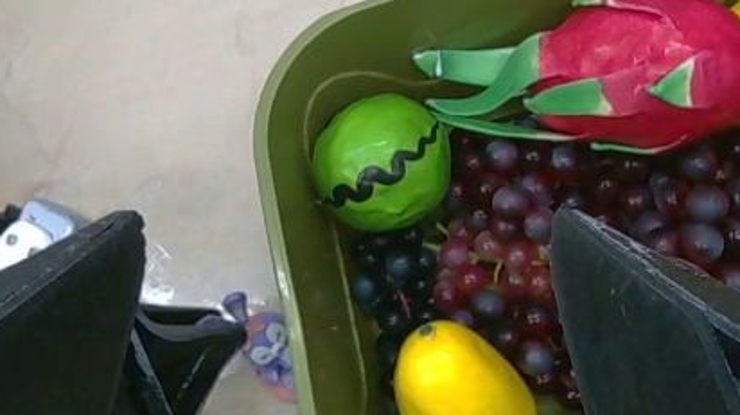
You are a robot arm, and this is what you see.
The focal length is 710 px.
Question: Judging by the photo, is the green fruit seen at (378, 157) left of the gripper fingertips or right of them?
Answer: right

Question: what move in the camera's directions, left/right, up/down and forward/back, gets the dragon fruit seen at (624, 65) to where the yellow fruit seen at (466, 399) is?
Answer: left: 80 millimetres, down: 169 millimetres and back: 0 millimetres

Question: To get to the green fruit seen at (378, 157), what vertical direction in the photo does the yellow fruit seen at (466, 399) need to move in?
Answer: up

